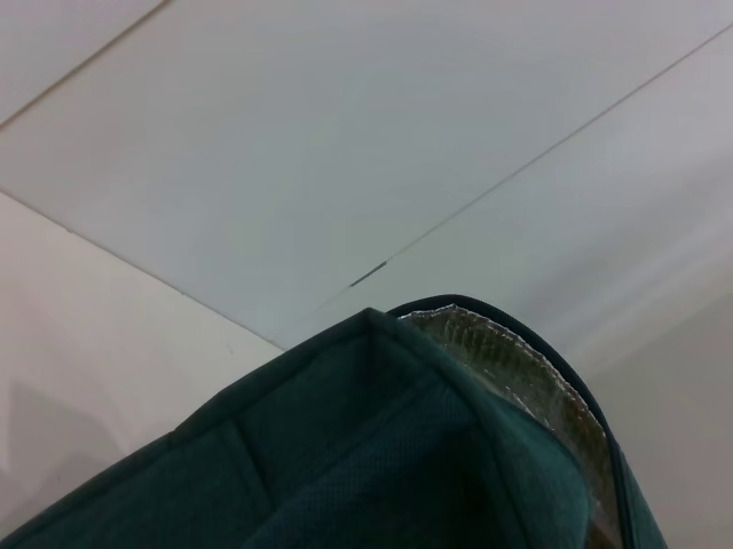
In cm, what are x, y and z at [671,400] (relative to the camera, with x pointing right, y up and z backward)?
(68.2, -27.0, -153.7)

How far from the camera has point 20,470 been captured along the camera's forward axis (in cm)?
28.9

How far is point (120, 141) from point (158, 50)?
6.6 centimetres

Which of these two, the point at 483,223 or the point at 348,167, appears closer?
the point at 348,167

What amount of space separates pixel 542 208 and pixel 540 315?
0.32 metres

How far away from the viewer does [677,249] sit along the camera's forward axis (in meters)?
1.09

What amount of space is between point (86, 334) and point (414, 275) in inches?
15.59

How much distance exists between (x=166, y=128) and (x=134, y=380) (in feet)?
0.50

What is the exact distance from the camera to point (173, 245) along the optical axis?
0.52 m

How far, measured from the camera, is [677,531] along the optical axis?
1.49 meters

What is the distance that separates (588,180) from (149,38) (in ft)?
1.68

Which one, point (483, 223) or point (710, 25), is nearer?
point (710, 25)

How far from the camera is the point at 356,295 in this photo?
2.350ft

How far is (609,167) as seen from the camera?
2.433ft

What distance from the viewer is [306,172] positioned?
51.9 cm

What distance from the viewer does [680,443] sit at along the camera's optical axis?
1520 mm

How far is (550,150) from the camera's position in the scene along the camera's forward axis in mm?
655

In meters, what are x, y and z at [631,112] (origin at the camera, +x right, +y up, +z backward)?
(0.259, 0.158, -0.670)

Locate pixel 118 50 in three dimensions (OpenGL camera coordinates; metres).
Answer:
(-0.126, 0.120, -0.370)

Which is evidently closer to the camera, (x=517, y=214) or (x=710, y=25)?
(x=710, y=25)

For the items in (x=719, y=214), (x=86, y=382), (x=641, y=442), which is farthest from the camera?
(x=641, y=442)

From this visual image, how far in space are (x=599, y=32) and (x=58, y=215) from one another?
16.43 inches

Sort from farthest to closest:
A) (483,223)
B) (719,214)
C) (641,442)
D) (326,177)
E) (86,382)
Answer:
(641,442) > (719,214) > (483,223) > (326,177) > (86,382)
